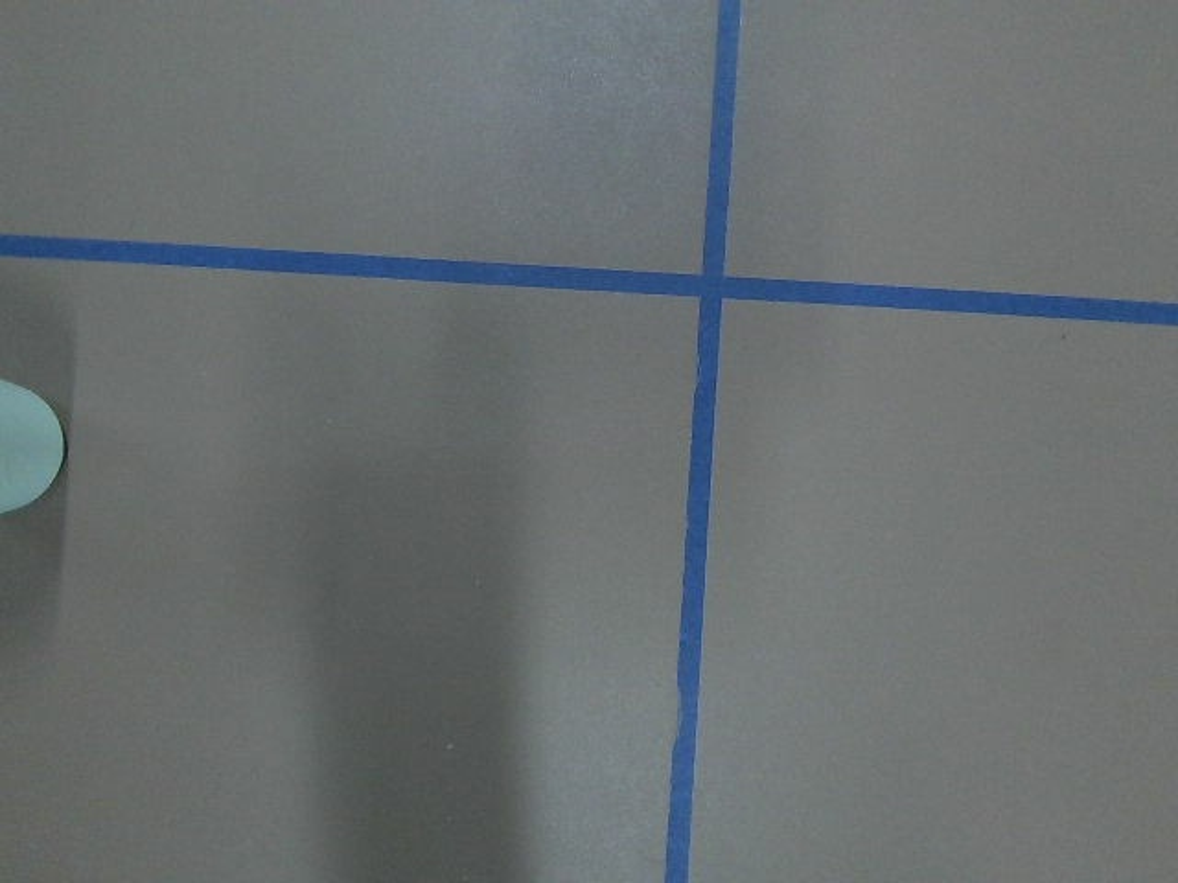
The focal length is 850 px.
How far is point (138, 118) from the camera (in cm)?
39.3
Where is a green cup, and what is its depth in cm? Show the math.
Location: (30, 431)
Edges: (32, 392), (32, 501)
Apparent size = 501 - 392 = 109 px
Real size ~ 4.8 cm
Depth = focal length * real size / apparent size = 850 * 4.8 / 109 = 37.4 cm
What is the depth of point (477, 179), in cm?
39.1
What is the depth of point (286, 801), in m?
0.381
